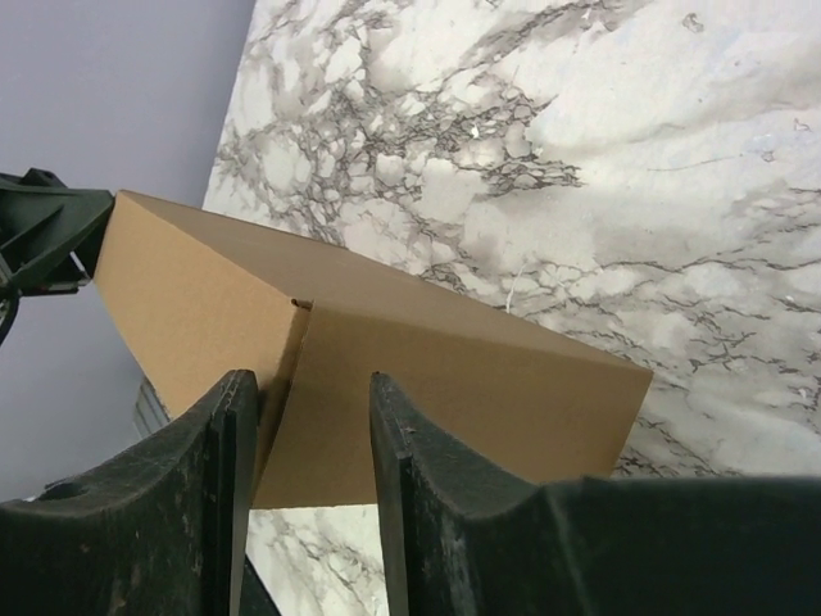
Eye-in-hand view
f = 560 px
Q1. Along the gripper's pointing direction, how far is the fingertip plane from the cardboard seen at 230,295? Measure in m.
A1. about 0.036 m

Q2. For alignment with the cardboard seen at 230,295, would you move the gripper left or right?
A2. left

